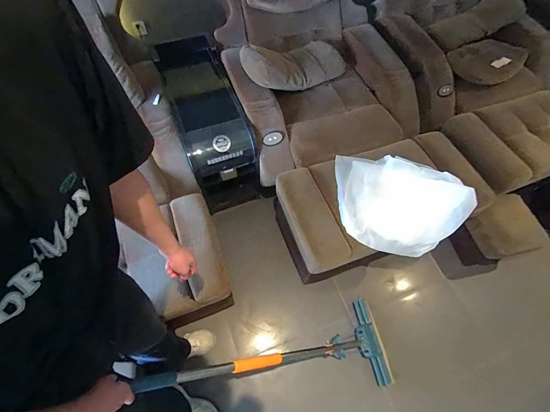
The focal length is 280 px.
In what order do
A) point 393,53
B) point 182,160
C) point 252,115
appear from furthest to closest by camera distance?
point 393,53
point 252,115
point 182,160

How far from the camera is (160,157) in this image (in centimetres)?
121.7

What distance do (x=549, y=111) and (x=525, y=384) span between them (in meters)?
1.375

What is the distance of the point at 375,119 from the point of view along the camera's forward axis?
4.797ft

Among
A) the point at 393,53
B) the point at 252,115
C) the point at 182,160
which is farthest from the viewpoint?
the point at 393,53

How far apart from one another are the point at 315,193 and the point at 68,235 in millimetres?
1018

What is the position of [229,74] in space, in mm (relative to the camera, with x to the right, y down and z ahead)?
(-235, -682, 1424)

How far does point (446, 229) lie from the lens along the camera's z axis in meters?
1.138

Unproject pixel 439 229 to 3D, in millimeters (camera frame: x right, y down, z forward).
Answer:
(683, 98, 1144)

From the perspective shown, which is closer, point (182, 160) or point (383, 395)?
point (182, 160)

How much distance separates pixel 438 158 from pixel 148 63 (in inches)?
59.40

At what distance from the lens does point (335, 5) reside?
153.2cm

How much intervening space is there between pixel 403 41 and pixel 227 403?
2025mm

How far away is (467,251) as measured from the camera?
4.737 ft

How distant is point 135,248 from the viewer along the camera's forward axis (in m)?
1.064

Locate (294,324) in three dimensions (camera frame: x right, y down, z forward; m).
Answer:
(0.098, 0.592, 1.374)

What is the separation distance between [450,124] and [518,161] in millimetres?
362

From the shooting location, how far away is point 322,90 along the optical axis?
153.1 centimetres

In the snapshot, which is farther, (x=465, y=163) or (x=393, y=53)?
(x=393, y=53)

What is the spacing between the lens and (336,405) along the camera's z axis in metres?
1.397

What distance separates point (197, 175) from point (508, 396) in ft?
6.031

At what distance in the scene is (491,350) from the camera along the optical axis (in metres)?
1.435

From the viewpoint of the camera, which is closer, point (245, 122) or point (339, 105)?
point (245, 122)
